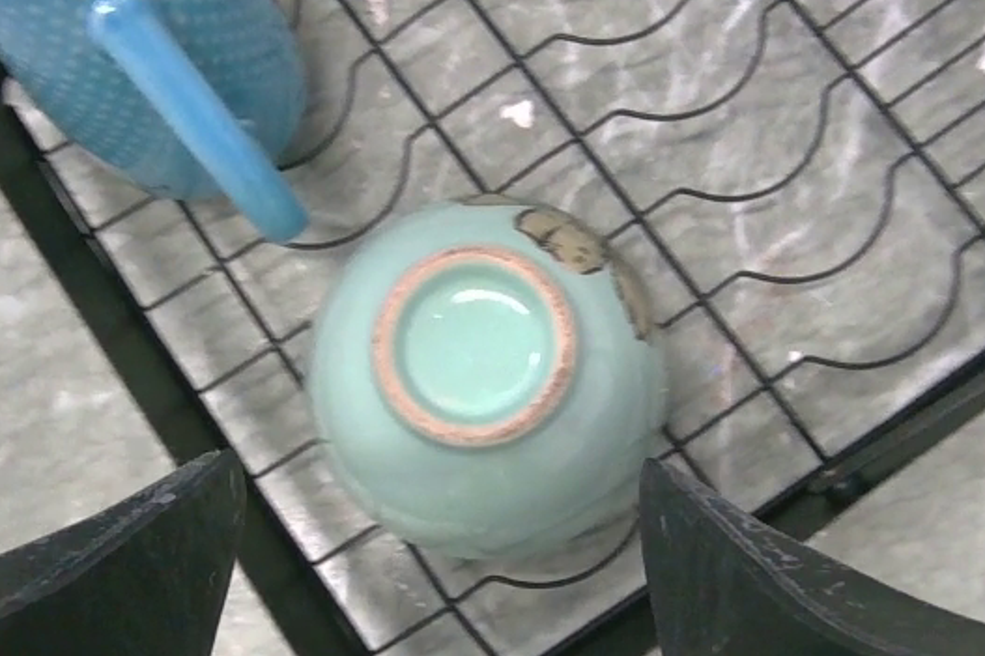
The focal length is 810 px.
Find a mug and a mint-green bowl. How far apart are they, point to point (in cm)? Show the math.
Mug: pixel (129, 21), depth: about 19.5 cm
Mint-green bowl: pixel (488, 374), depth: about 21.0 cm
Gap across the image: about 12.3 cm
Depth gap = 21.0 - 19.5 = 1.5 cm
Straight-line distance = sqrt(gap across the image^2 + depth gap^2) = sqrt(12.3^2 + 1.5^2) = 12.4 cm
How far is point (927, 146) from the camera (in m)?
0.294
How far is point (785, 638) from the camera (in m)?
0.081
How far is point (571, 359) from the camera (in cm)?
21.1
